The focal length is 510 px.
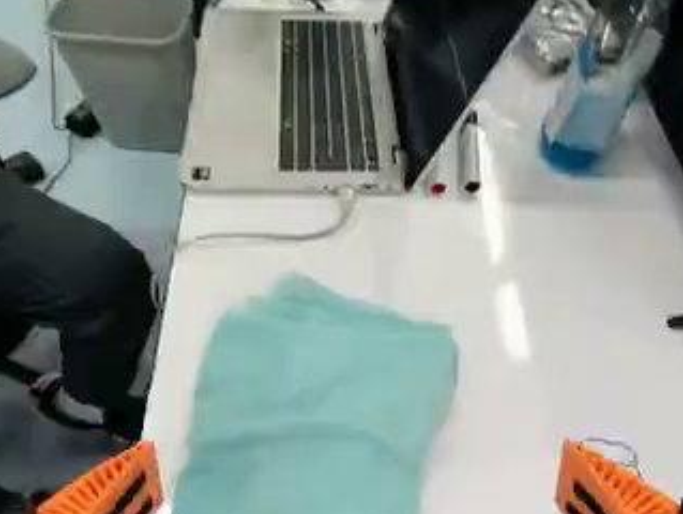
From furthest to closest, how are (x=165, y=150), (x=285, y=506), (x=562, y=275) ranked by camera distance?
(x=165, y=150) > (x=562, y=275) > (x=285, y=506)

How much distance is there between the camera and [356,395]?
1.211 ft

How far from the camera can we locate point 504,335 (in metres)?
0.435

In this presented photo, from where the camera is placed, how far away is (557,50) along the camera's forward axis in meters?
0.684

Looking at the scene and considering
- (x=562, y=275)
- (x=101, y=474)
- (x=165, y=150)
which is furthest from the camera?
(x=165, y=150)

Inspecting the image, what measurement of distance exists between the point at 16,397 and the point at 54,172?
2.409 feet

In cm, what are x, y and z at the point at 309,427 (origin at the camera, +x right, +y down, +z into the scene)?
(-2.3, 12.0, 34.7)

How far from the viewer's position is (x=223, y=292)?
451mm

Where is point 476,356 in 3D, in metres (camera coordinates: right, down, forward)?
(0.113, 0.084, 0.420)

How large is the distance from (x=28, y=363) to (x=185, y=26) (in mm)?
925

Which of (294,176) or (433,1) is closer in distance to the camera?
(294,176)

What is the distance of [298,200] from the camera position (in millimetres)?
524

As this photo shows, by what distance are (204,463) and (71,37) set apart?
1.368 meters

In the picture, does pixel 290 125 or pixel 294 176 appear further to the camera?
pixel 290 125

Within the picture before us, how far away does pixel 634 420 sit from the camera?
1.273ft

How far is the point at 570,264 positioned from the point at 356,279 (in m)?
0.206

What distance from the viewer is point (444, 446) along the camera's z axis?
36.8 cm

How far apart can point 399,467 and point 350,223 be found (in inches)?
9.68

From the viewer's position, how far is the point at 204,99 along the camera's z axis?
0.596m

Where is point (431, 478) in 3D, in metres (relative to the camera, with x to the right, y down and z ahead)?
(0.065, 0.161, 0.351)

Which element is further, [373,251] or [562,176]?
[562,176]

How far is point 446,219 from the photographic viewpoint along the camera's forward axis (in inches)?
20.39

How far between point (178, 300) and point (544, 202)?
375mm
